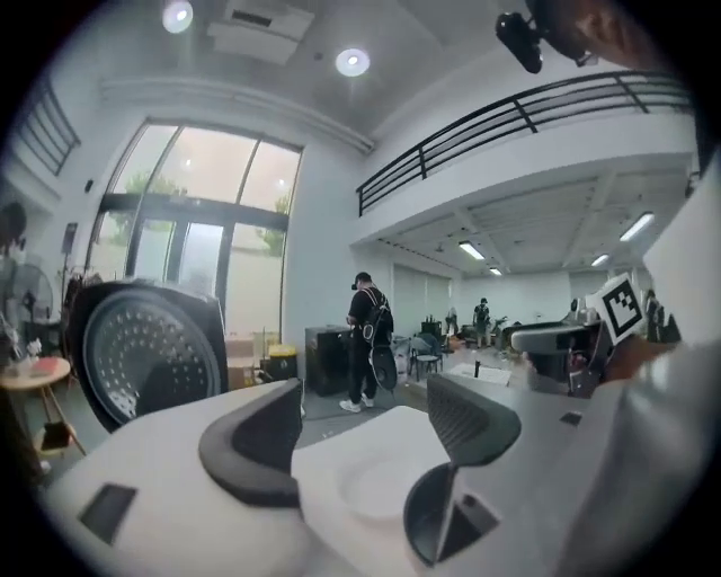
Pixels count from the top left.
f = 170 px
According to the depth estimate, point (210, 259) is 2.0 meters from the camera.
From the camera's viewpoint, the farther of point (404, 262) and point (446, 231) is point (404, 262).
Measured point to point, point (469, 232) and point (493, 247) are 0.9 meters apart.
